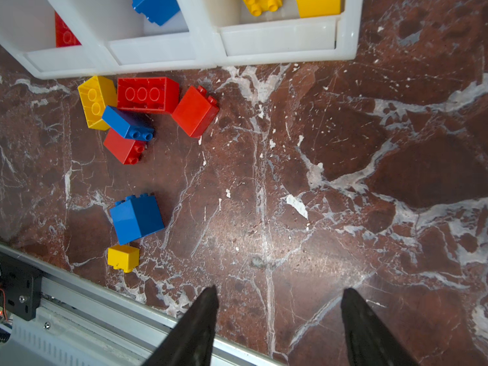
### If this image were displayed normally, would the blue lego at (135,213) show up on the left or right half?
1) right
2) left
2) left

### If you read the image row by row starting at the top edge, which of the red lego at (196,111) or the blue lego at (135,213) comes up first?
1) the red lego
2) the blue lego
1) the red lego

